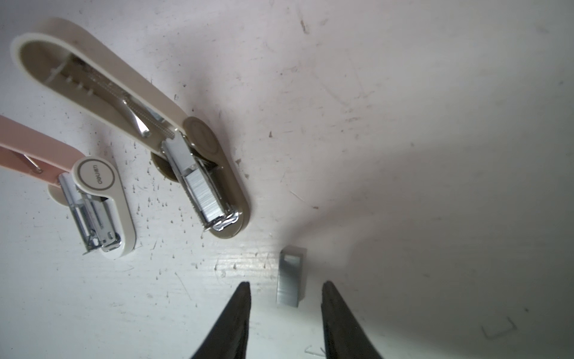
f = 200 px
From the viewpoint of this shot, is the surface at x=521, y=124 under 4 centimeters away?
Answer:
No.
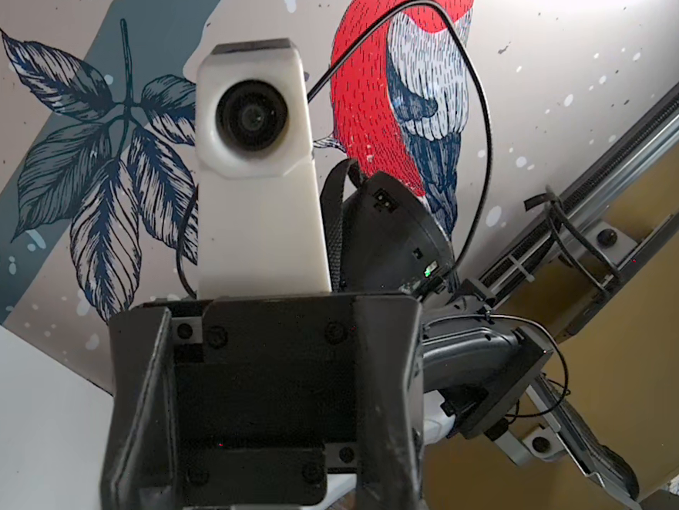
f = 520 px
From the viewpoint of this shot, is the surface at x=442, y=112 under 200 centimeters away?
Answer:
Yes.
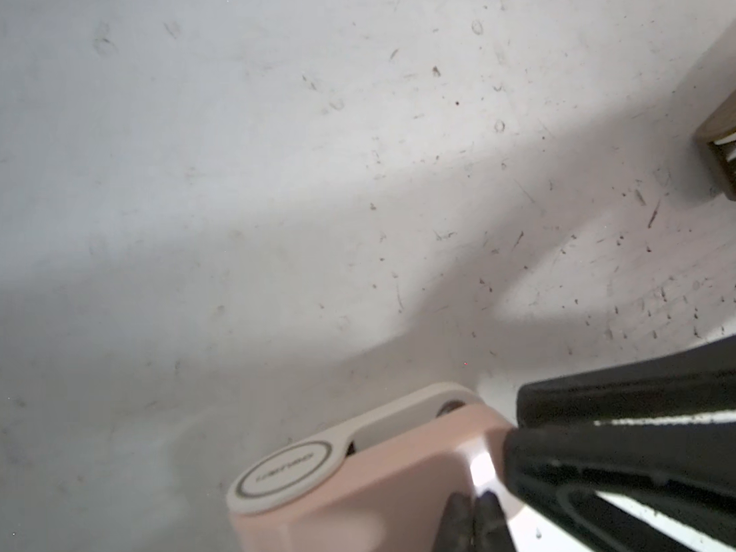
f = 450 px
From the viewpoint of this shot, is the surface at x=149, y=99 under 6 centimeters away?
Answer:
No.
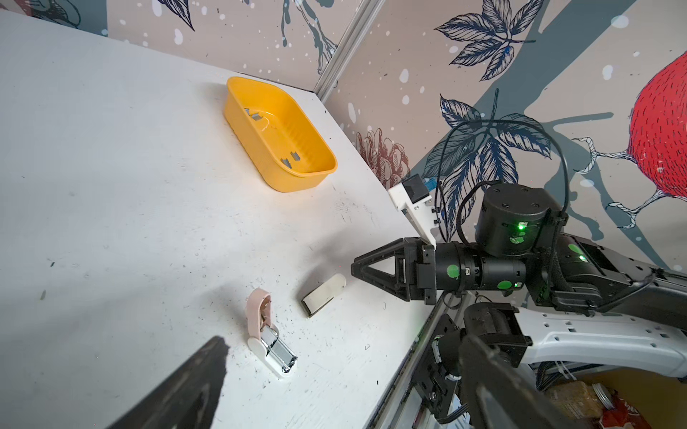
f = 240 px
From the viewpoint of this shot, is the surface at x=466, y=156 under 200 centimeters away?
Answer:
Yes.
